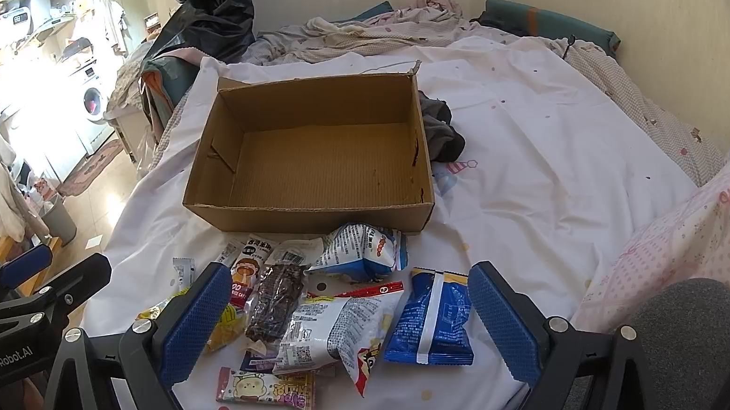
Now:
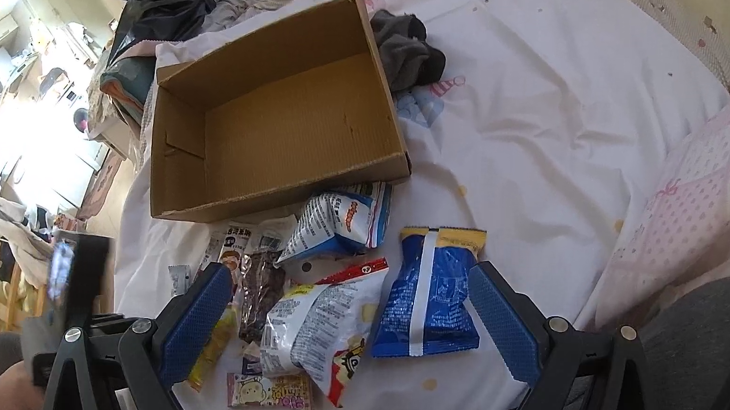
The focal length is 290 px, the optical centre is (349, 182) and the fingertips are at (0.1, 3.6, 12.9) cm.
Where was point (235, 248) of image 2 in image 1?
[254, 257]
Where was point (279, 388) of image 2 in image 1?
[282, 385]
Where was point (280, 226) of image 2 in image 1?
[304, 246]
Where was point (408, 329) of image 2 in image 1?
[419, 340]
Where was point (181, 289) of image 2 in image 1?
[186, 280]
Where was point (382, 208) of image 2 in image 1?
[400, 248]
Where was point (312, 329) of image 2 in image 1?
[346, 324]
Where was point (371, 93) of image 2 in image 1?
[401, 157]
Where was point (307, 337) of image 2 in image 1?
[342, 330]
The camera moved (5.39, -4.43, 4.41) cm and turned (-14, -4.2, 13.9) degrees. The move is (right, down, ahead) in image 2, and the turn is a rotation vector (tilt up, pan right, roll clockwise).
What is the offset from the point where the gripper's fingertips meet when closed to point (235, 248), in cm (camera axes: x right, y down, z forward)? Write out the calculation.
Match in image 1: (254, 257)
Lens distortion: too large to triangulate
Depth by eye ≈ 29.9 cm
Right of the camera ≈ -12.7 cm
Down from the camera ≈ 7.3 cm
Offset = (right, down, depth) - fingertips = (-12.7, 7.3, 29.9) - (0.1, 3.6, 12.9) = (-12.8, 3.7, 17.0) cm
Between the fingers? no
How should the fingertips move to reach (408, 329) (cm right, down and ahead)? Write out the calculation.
Match in image 1: (419, 340)
Lens distortion: noticeable, but triangulation still works here
Corrected for the turn = (419, 340) rotated by (14, 4.2, -13.9) degrees = (460, 239)
Disparity in y = 239 - 329 = -90 px
Pixels from centre = 239 - 182 = 57 px
Depth = (focal length · move down - pixels from centre · move ahead) / disparity = (290 · (-4.43) - 57 · 4.41) / (-90) = (-1284.7 - 251.37) / (-90) = -1536.07 / (-90) = 17.1 cm
Right of the camera ≈ 3.9 cm
Down from the camera ≈ 9.8 cm
Offset = (right, down, depth) - fingertips = (3.9, 9.8, 17.1) - (0.1, 3.6, 12.9) = (3.8, 6.2, 4.2) cm
Between the fingers? no
